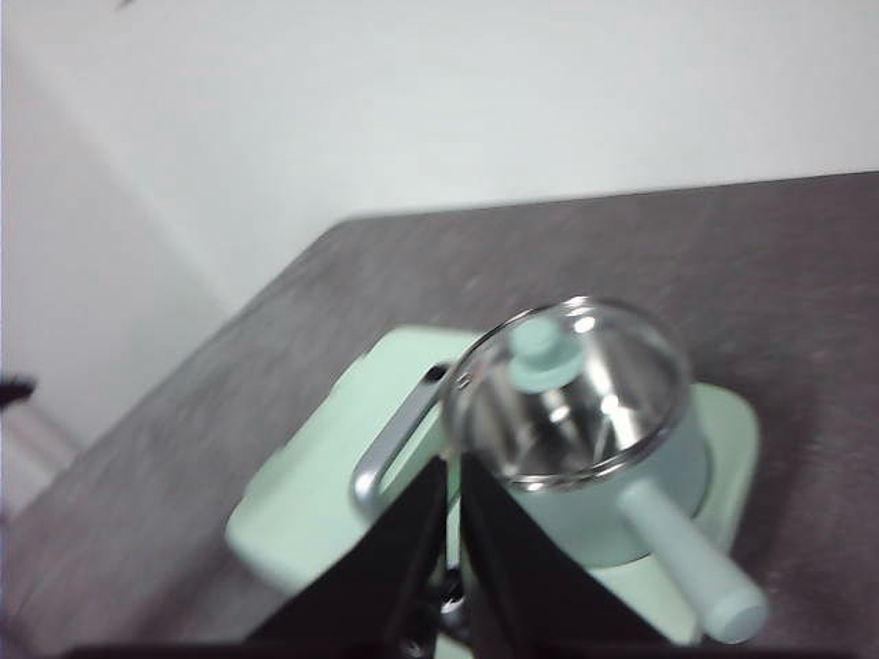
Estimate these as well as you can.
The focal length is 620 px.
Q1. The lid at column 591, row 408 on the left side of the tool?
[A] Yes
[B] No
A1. B

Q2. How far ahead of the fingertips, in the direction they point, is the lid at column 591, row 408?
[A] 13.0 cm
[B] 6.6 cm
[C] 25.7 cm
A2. C

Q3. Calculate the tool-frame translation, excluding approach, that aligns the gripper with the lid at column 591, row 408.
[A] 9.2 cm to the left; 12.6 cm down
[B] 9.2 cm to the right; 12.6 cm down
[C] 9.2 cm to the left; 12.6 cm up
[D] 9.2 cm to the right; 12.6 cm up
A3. B

